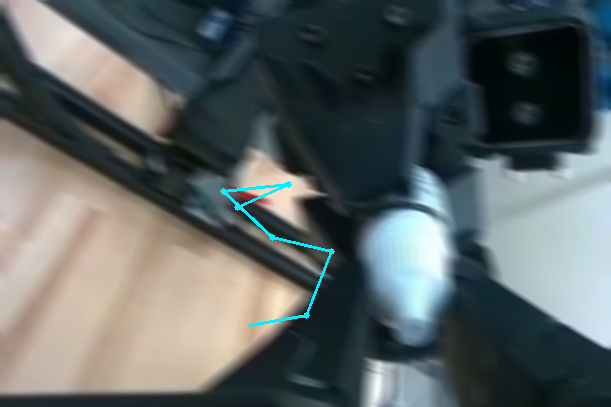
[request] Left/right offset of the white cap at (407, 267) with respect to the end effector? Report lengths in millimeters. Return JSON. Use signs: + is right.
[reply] {"right_mm": -2}
